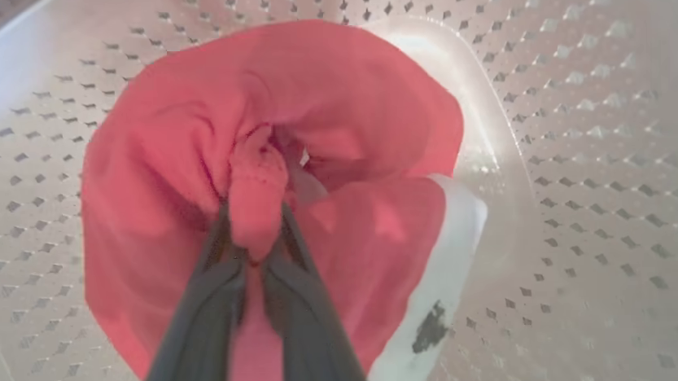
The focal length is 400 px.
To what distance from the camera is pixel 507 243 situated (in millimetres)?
266

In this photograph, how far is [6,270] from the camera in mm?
172

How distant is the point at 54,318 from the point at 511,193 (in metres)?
0.264

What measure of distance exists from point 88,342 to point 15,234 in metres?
0.068

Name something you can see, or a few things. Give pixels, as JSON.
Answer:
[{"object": "clothes", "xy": [272, 85]}, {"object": "cream perforated basket", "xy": [564, 85]}]

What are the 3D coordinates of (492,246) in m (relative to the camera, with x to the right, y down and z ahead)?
(0.091, 0.033, 0.264)

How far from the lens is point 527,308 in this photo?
0.898ft

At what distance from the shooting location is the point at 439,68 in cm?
23.3

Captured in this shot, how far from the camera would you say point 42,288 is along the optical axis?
18.8cm

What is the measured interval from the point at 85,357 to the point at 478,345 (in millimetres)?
231

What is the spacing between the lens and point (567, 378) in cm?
28.1

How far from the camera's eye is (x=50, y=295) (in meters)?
0.190

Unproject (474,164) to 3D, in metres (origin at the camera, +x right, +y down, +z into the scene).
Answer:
(0.079, -0.016, 0.255)

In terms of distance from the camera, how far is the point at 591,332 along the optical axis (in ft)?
0.904

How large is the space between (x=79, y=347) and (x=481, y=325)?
23.5 cm
